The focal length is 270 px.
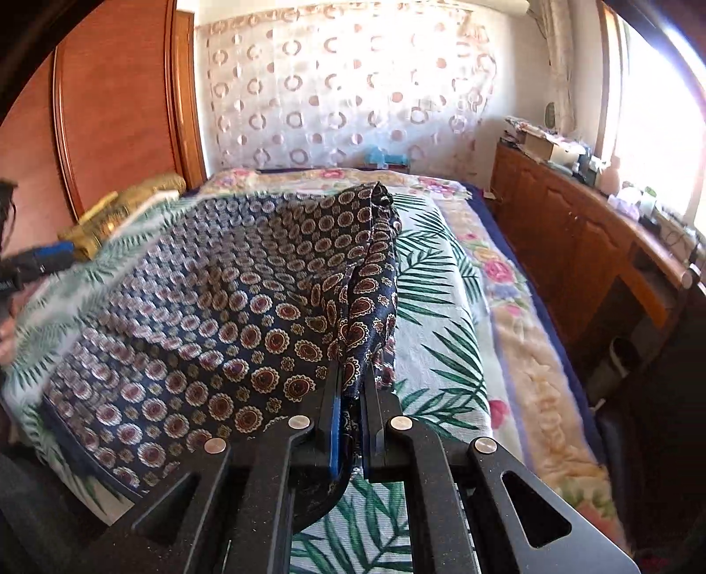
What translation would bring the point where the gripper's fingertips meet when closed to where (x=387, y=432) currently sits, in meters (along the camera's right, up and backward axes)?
(0.009, -0.002, 0.055)

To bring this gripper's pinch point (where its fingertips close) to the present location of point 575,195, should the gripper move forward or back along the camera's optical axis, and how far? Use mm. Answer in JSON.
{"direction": "forward", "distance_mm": 765}

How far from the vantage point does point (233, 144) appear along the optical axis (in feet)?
6.203

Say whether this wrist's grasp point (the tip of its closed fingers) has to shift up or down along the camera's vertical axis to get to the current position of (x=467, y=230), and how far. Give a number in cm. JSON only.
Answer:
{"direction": "up", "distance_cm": 32.6}

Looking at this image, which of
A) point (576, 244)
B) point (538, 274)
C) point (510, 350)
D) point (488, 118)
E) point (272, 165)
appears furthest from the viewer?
point (272, 165)

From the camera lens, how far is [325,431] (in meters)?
0.074

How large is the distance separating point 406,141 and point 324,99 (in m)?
0.692

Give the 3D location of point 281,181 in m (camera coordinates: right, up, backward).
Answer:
(-0.387, 0.660, -1.389)

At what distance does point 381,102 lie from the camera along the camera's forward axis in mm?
1628

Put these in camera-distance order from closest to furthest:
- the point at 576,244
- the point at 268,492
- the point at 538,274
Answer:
the point at 268,492, the point at 576,244, the point at 538,274

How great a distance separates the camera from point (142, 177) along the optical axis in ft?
2.932

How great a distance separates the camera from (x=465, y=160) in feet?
5.950

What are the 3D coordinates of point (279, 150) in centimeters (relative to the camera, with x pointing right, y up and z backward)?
(-57.4, 121.2, -193.0)

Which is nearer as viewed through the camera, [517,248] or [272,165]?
[517,248]

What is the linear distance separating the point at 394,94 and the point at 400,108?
4.96 inches

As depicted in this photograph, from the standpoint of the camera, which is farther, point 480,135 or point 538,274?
point 480,135

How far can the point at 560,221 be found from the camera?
1.044 metres

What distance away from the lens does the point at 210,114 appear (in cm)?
168.8

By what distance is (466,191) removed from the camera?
1352 mm

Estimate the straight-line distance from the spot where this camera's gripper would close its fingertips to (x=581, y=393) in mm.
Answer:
527

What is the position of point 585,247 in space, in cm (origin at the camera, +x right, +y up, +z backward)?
(101.1, 23.5, -85.9)

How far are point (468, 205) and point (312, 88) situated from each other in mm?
1429

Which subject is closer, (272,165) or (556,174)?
(556,174)

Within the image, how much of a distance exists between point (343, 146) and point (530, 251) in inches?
59.62

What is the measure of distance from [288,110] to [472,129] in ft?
4.570

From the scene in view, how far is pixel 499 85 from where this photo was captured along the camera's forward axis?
1340 mm

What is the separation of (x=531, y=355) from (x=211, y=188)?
5.167 ft
